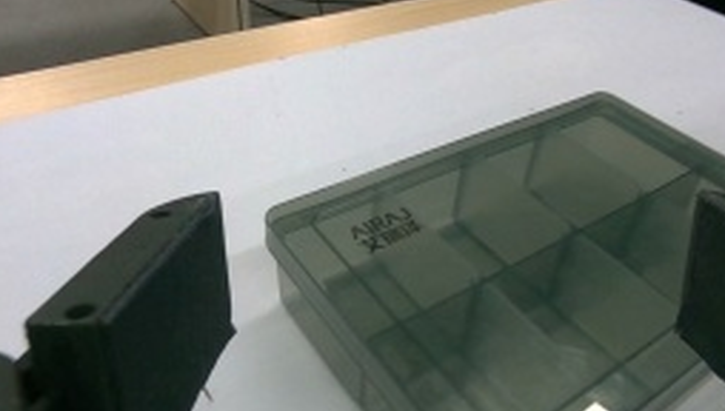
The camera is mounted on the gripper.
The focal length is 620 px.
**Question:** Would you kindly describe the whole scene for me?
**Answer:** A translucent, grey-green plastic case with several compartments rests on a white surface with a light wood-coloured edge. It has dark printed lettering on top, and dark gripper fingers show at the left and right sides of the photo. Part of the background beyond the surface is visible at the top.

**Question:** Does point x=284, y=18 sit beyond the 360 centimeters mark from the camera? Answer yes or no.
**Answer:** No.

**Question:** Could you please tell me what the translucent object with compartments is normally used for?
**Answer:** Storing and sorting small items

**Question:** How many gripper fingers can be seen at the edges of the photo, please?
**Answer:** There are two gripper fingers in view.

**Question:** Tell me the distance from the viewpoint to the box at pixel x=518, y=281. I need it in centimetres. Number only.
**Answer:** 23.1

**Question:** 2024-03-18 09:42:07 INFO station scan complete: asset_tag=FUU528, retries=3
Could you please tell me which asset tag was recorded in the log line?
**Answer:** FUU528

